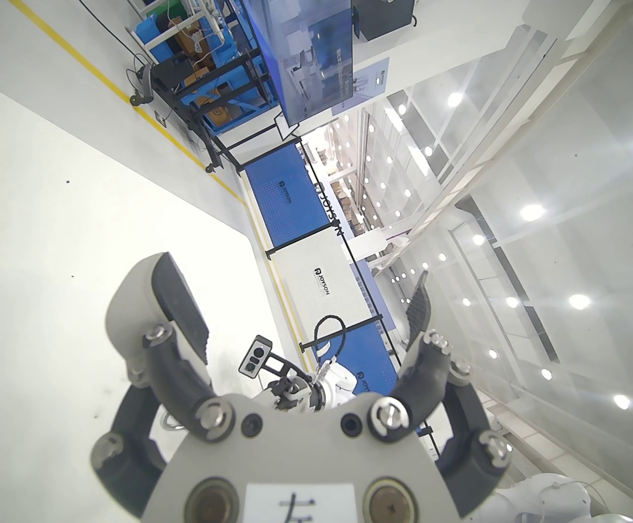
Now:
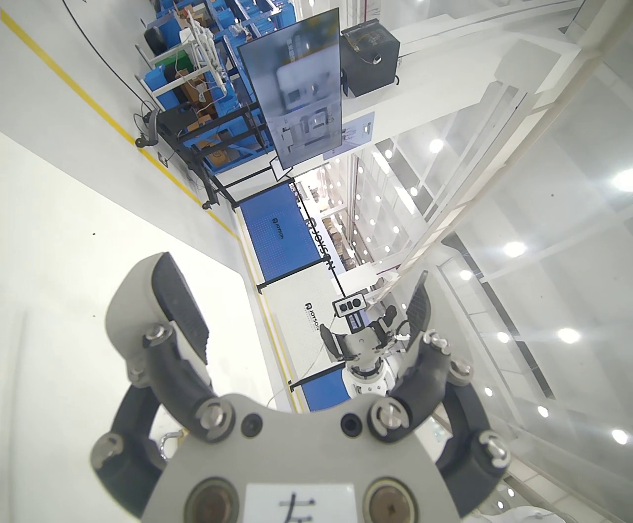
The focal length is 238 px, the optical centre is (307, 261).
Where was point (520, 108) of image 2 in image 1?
[548, 57]
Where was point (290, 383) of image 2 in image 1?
[300, 344]
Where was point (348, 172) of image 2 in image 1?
[358, 131]
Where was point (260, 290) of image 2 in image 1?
[269, 256]
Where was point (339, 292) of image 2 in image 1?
[348, 258]
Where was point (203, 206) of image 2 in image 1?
[207, 169]
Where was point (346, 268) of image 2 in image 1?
[355, 234]
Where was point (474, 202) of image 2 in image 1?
[493, 162]
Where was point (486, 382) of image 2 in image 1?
[491, 344]
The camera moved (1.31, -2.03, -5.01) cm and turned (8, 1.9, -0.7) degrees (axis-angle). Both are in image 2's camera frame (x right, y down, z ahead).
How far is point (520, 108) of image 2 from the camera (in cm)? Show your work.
In image 1: (548, 57)
Lens distortion: too large to triangulate
Estimated depth ≈ 389.8 cm
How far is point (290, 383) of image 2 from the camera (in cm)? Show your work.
In image 1: (300, 344)
Lens distortion: small
Corrected for the turn = (300, 344) rotated by (-8, -1.9, 0.7) degrees = (290, 383)
Disparity in x = 290 − 290 = 0 px, too small to triangulate
Estimated depth ≈ 305.5 cm
